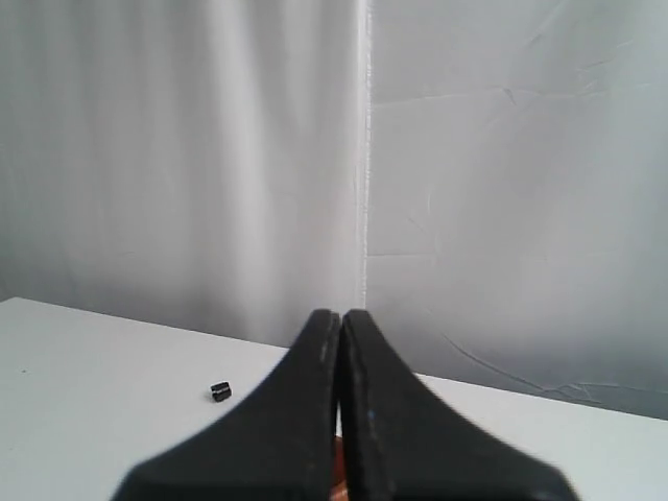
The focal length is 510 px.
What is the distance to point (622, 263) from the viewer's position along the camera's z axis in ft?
2.330

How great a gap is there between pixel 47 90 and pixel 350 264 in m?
0.693

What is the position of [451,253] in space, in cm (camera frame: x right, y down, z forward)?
(18.7, 3.7, 80.9)

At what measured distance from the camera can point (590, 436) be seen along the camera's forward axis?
24.70 inches

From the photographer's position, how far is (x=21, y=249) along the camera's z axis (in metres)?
1.217

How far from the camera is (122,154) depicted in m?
0.991

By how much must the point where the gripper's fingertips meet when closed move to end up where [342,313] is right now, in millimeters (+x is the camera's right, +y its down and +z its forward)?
(16, 111, 763)

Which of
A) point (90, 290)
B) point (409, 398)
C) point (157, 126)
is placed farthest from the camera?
point (90, 290)

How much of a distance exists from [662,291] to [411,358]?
0.384m

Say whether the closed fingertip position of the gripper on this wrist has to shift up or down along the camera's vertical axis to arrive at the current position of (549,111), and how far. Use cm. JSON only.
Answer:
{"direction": "up", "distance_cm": 19.2}

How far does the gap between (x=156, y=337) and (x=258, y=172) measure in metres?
0.352

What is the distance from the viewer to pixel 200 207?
3.127 feet

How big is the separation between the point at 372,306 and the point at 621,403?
0.396 meters

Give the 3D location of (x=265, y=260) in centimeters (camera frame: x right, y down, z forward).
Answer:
(-12.1, 5.6, 93.0)

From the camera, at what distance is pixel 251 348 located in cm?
87.7

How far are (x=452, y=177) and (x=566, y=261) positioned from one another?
20.0 centimetres

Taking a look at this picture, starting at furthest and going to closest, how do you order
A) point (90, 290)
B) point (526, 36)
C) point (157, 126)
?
point (90, 290) > point (157, 126) > point (526, 36)

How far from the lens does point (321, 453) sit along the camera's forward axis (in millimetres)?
60

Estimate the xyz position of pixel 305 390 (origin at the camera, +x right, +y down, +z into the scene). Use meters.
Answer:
(-0.004, 0.025, 0.080)

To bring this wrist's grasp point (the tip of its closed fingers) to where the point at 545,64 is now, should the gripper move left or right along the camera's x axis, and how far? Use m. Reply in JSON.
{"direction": "right", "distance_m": 0.275}

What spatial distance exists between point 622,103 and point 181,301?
83.2 centimetres

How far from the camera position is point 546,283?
76.1 centimetres

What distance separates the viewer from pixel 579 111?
0.678m

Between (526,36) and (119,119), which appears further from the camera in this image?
(119,119)

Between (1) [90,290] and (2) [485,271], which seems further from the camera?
(1) [90,290]

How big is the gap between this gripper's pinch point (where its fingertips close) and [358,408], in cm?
4.1
